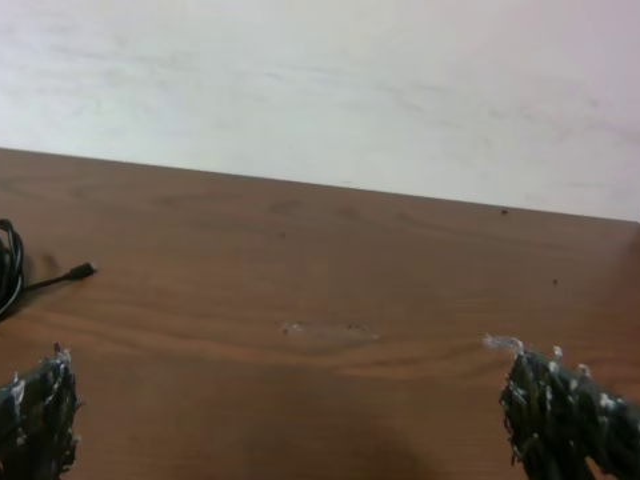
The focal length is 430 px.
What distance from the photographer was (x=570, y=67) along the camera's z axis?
0.565 m

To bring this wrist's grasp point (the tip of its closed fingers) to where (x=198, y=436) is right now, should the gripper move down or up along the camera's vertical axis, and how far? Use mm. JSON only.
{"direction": "down", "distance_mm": 85}

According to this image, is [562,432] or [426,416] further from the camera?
[426,416]

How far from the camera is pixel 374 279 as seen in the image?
0.438 metres

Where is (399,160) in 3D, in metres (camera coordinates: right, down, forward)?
(0.107, -0.109, 0.605)

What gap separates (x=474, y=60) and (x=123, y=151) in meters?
0.467

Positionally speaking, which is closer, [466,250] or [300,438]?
[300,438]

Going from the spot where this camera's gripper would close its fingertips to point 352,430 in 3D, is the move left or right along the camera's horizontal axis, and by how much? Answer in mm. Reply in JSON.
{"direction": "right", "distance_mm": 29}

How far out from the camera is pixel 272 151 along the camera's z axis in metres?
0.582

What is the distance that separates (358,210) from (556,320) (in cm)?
25.2

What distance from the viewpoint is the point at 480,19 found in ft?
1.728

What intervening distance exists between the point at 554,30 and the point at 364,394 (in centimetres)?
49.6

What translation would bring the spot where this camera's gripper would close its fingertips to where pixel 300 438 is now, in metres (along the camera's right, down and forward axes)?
(-0.004, 0.089, 0.175)

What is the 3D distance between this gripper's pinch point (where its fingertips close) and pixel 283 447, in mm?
192

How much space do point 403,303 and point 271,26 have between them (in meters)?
0.353

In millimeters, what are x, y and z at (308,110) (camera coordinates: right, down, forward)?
(-16, -168, 560)

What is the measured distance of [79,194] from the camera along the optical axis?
1.573 ft

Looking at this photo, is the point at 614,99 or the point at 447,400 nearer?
the point at 447,400

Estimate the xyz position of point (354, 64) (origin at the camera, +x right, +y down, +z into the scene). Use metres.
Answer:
(0.041, -0.216, 0.537)

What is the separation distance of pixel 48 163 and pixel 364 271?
16.86 inches

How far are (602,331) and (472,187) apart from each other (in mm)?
264

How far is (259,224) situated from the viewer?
0.491 meters

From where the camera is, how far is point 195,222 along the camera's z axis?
472 mm

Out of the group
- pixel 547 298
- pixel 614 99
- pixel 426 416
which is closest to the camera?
pixel 426 416

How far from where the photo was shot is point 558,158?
0.623 metres

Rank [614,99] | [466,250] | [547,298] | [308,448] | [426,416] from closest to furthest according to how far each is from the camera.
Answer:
1. [308,448]
2. [426,416]
3. [547,298]
4. [466,250]
5. [614,99]

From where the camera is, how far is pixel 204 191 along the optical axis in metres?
0.541
